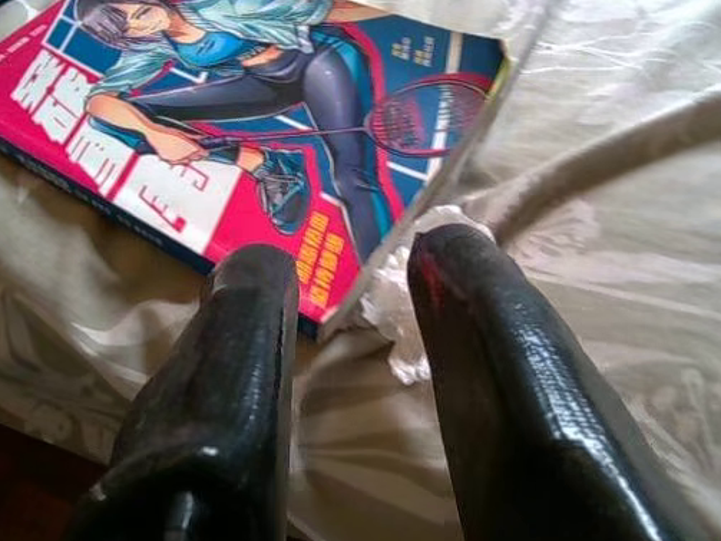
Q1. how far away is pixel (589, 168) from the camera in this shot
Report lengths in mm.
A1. about 247 millimetres

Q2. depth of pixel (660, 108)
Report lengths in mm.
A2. about 269 millimetres

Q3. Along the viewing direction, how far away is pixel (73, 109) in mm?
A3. about 248 millimetres

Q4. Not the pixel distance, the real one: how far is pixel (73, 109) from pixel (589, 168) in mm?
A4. about 225 millimetres

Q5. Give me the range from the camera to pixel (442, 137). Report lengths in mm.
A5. about 237 millimetres

